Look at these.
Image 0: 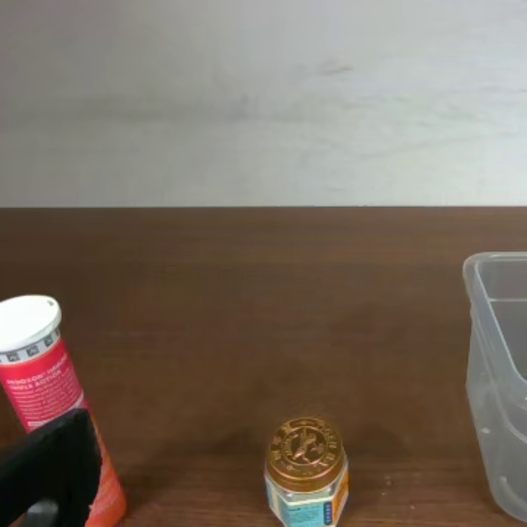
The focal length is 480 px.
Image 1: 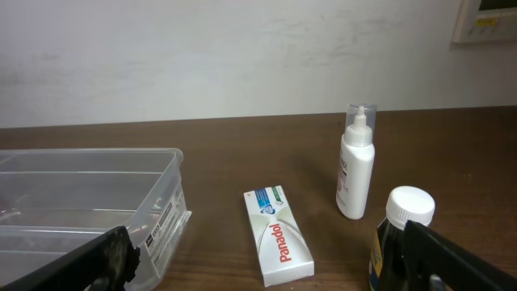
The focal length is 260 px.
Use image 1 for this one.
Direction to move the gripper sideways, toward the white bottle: right.
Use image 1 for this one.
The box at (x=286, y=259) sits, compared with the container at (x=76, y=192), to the right in the photo.
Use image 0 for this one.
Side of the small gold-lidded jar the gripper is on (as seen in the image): right
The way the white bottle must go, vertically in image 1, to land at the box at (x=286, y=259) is down.
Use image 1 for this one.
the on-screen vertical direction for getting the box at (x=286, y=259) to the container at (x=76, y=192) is up
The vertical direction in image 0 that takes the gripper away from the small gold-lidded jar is up.
